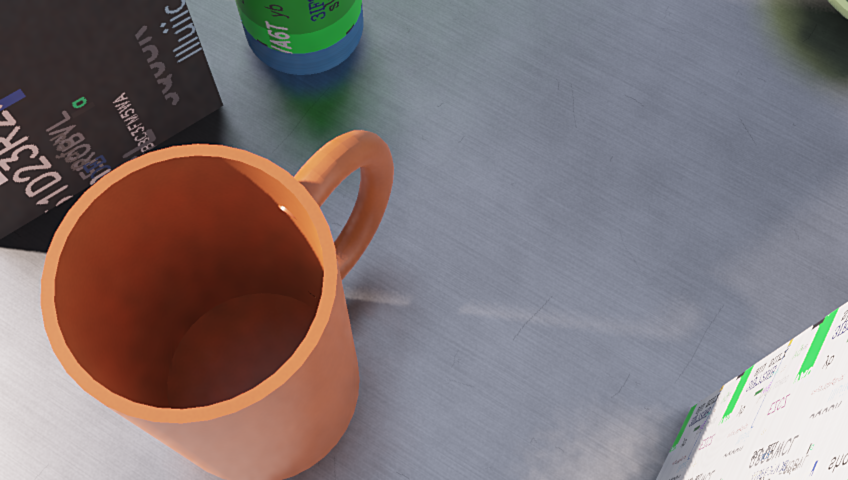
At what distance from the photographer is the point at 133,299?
0.860 feet

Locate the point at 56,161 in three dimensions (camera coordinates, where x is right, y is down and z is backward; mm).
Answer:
(-124, -26, -313)

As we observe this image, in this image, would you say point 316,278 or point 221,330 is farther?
point 221,330

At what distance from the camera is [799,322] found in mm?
324

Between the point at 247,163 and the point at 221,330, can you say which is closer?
the point at 247,163

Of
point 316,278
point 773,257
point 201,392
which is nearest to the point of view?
point 316,278

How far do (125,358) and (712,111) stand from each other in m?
0.230

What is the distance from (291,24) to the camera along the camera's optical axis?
32.5 centimetres

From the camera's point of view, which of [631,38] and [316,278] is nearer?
[316,278]

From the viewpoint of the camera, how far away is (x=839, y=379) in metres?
0.179

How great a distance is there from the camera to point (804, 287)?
12.94 inches

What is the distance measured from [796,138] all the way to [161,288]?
0.237 m

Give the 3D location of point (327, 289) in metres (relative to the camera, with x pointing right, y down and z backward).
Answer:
(-0.022, 0.011, -0.209)

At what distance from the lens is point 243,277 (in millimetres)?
303

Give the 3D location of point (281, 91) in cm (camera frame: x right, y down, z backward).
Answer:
(-5.4, -5.7, -35.3)

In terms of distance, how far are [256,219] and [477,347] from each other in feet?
0.328

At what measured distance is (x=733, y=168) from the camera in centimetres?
34.5

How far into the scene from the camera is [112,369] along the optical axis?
9.53 inches

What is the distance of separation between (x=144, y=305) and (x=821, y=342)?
0.182 metres

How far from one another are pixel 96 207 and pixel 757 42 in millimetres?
264

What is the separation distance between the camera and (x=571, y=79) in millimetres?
358

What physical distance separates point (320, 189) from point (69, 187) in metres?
0.137

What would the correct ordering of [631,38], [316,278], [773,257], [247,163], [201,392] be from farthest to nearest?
[631,38] > [773,257] > [201,392] > [316,278] > [247,163]
